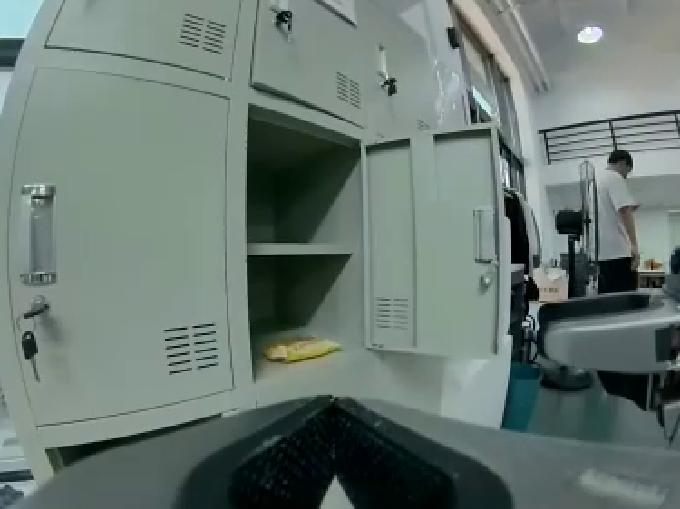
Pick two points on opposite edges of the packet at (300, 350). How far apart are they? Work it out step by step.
Real size ≈ 14.3 cm
Edge pixels: (263, 350), (340, 350)
Size in the image = 340 - 263 = 77 px
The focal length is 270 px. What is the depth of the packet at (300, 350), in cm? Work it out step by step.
Depth = focal length * real size / size in the image = 270 * 14.3 / 77 = 50.1 cm
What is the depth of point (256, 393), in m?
0.374
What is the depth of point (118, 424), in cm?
25.2
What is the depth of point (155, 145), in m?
0.286
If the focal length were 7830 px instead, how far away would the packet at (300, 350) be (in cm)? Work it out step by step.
Depth = focal length * real size / size in the image = 7830 * 14.3 / 77 = 1454.1 cm
